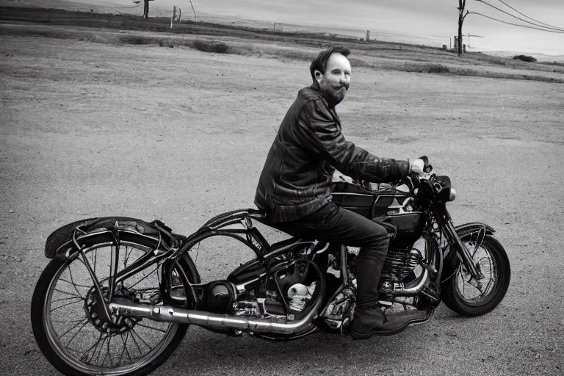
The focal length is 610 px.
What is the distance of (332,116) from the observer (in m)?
3.50

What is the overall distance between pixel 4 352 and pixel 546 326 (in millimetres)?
3629

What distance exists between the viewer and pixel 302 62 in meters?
19.8

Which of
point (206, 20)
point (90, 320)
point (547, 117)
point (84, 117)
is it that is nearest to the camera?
point (90, 320)

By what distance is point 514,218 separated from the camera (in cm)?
670

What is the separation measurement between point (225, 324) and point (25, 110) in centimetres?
845

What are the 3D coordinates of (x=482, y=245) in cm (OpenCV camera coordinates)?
(144, 42, 439)

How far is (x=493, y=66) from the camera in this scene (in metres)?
26.2

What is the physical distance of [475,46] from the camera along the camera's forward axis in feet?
152

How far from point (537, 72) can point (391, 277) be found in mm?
24543

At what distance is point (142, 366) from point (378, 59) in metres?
20.6

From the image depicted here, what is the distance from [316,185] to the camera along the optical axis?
3586 mm

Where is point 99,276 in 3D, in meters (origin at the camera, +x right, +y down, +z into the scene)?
(-1.25, 0.60, 4.16)

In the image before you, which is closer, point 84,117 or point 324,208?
point 324,208

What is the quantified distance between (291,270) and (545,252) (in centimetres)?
312

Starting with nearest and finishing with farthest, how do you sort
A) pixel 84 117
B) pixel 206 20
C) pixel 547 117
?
pixel 84 117
pixel 547 117
pixel 206 20

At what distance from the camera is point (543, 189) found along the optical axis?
7.86 m

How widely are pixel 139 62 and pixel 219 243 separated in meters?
11.8

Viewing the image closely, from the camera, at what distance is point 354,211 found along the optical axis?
3.82 meters

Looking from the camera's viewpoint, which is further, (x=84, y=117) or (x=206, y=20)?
(x=206, y=20)

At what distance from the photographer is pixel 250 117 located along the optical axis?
37.9 feet

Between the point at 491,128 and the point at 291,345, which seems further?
the point at 491,128

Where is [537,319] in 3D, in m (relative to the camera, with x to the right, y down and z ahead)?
(1.86, 0.96, 4.45)
